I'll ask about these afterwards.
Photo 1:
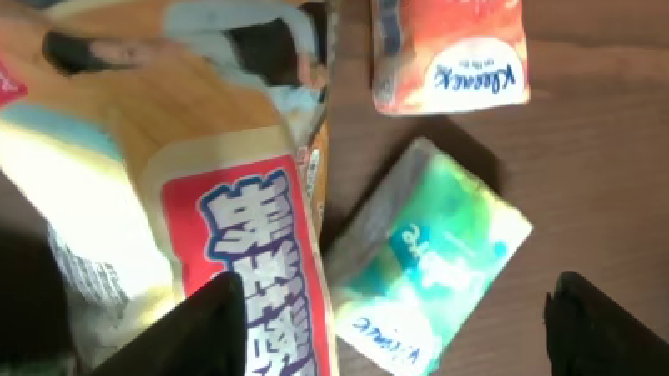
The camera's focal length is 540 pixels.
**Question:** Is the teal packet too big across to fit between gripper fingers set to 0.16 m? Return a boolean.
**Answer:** false

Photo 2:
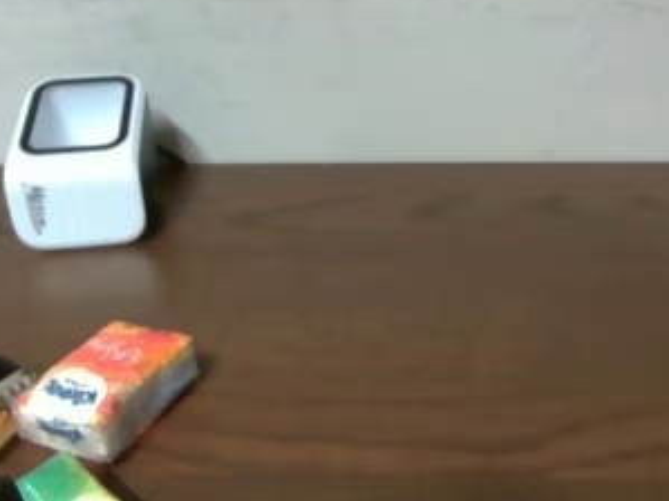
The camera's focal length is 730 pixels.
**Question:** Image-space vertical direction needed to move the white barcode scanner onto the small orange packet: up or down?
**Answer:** down

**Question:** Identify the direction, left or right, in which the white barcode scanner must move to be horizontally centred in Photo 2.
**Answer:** right

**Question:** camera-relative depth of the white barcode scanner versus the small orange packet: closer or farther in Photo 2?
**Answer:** farther

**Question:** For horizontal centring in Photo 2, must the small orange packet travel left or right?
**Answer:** right

